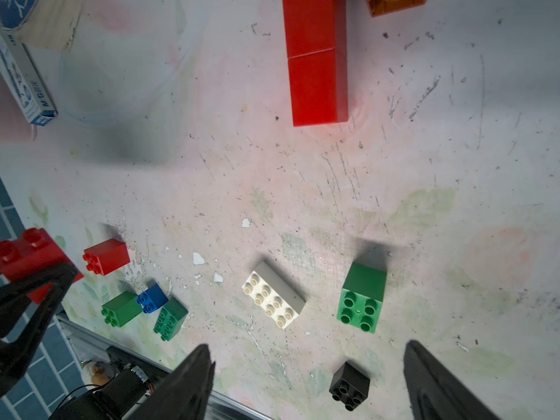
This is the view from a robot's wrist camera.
Query: In a depth map coloured red for near and blue for far, would the tall red block seen at x=314, y=18 be redder than the small blue square brick seen at x=153, y=298?
Result: Yes.
Query: Which way, right or left, should a helper shove the small blue square brick seen at x=153, y=298, as seen by the camera, so the gap between it and the gripper shrinks?
Result: Right.
Query: If a line-scan sensor read this frame column by column starting from the left edge, which would it capture first, the tall red block seen at x=314, y=18 or the small blue square brick seen at x=153, y=298?
Result: The small blue square brick.
Query: Consider two claims. First: the small blue square brick seen at x=153, y=298 is farther from the lens than the tall red block seen at x=314, y=18. Second: the tall red block seen at x=314, y=18 is farther from the lens than the small blue square brick seen at x=153, y=298. Which one is correct, the first claim or the second claim?
Result: The first claim.
